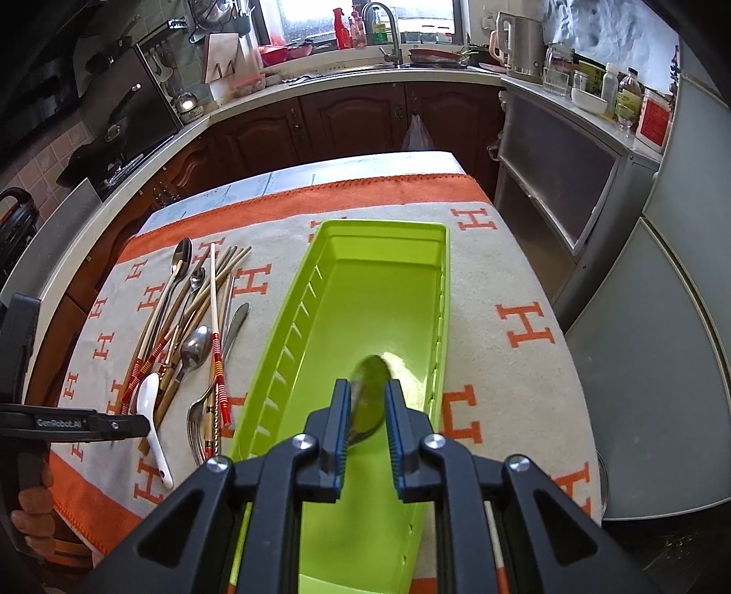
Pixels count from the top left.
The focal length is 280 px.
Ranking the point at (x=272, y=495) and the green tray @ (x=427, y=293) by distance from the camera, which comes out farther?
=> The green tray @ (x=427, y=293).
Tell me if the point at (x=351, y=82) is beyond 400 mm from the camera.
=> Yes.
Distance of the point at (x=431, y=218) relative to the green tray @ (x=427, y=293)? No need to be exact.
=> 116 mm.
Which is farther out, the point at (x=162, y=301) or the point at (x=330, y=345)?
=> The point at (x=162, y=301).
the depth at the point at (x=531, y=293)? No need to be exact.
=> 234 mm.
Tell me the distance between the camera and the point at (x=431, y=218). No need to be exact.
=> 311 mm.
What is the distance between the point at (x=351, y=82) and the point at (x=162, y=301), measured point to point? No need to be exact.
=> 882 mm.
What's the range from the camera to the point at (x=157, y=431)? No need to be exact.
=> 196 mm.
